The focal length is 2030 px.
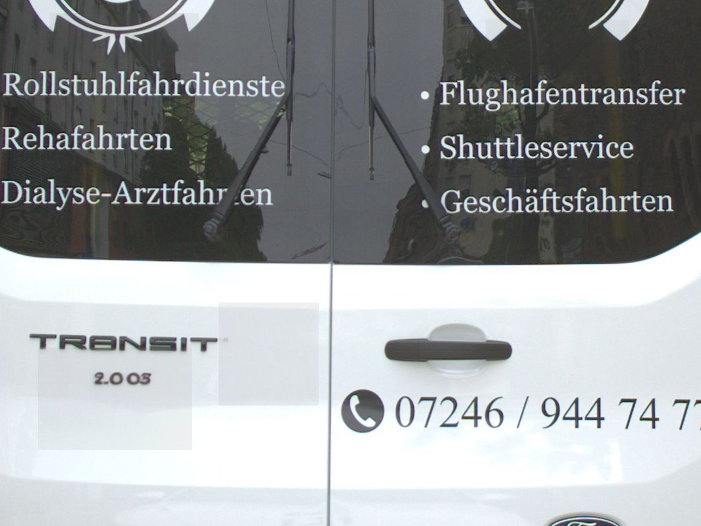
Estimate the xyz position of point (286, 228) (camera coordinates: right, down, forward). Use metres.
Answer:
(-0.12, -0.06, 3.79)

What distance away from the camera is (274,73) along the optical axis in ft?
12.5

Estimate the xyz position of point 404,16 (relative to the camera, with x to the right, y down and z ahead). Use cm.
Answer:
(10, -46, 379)

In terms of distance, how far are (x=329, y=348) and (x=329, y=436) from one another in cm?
16

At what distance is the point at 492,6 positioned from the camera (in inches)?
157

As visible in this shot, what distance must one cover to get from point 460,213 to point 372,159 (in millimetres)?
192

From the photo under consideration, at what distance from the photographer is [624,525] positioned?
3.71m

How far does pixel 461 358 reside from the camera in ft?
12.3

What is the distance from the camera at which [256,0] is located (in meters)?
3.83

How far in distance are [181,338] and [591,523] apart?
83 centimetres

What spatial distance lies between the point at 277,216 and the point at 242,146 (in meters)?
0.18

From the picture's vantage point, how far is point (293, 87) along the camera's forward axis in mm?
3747

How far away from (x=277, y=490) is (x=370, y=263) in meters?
0.47

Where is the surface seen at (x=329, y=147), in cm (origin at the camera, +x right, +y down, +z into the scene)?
(-4, -21, 374)

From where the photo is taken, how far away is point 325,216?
12.4 feet

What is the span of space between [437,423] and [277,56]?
746 mm

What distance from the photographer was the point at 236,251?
3788 mm

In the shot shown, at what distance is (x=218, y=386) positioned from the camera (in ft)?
12.3
